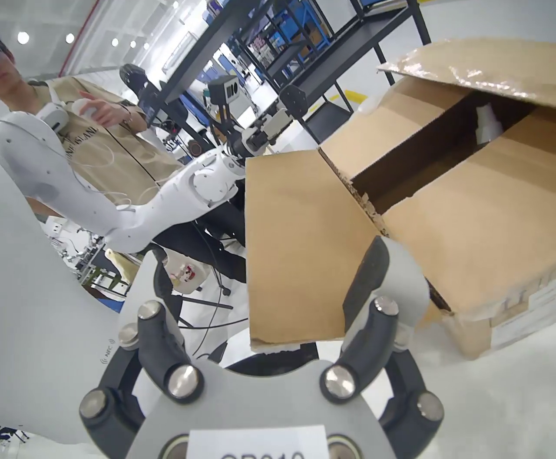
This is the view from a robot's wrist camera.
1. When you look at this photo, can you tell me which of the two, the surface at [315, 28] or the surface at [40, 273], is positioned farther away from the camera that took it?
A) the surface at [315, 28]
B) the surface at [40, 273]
A) the surface at [315, 28]
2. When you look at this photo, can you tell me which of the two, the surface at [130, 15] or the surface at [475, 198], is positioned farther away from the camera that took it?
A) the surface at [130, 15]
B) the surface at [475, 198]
A) the surface at [130, 15]
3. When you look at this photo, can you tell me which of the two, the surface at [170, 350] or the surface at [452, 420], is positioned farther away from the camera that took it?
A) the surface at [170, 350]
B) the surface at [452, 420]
B) the surface at [452, 420]
